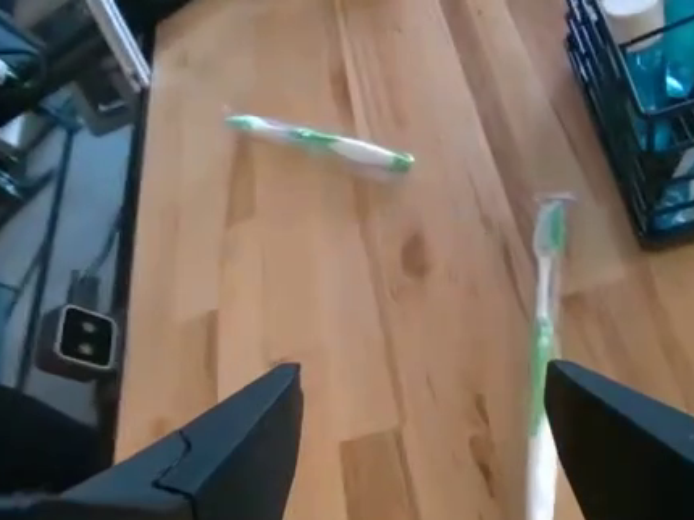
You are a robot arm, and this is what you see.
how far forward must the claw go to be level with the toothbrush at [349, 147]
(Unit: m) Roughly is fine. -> Approx. 0.29 metres.
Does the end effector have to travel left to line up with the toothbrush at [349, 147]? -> Yes.
